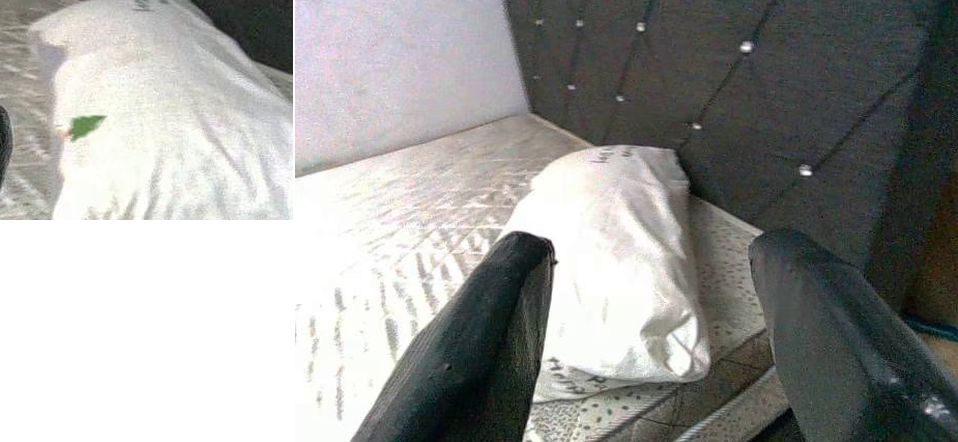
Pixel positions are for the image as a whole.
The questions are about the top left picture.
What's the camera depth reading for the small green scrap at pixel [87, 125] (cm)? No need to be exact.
54
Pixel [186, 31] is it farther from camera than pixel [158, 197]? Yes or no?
Yes
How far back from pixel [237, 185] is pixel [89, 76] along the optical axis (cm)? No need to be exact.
13
